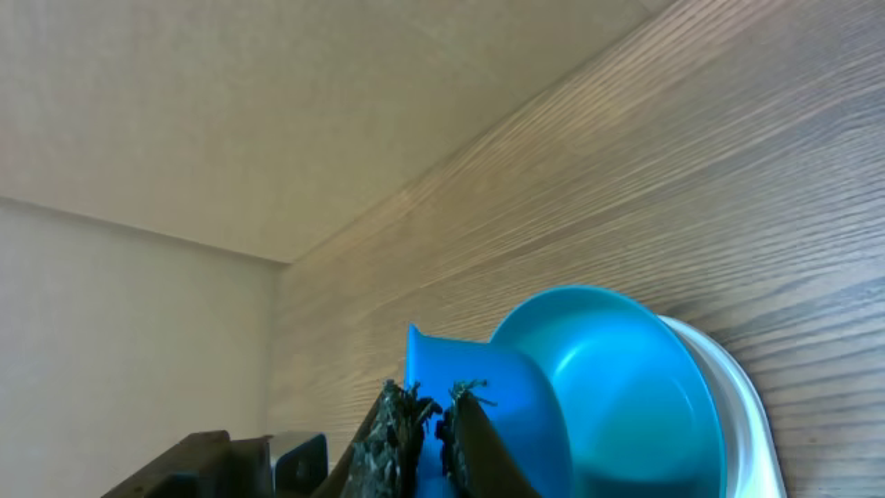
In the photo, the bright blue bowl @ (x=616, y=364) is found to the right of the gripper.
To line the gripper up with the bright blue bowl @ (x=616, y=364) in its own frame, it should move 12 cm right and 13 cm down.
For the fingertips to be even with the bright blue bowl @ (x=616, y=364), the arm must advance 17 cm.
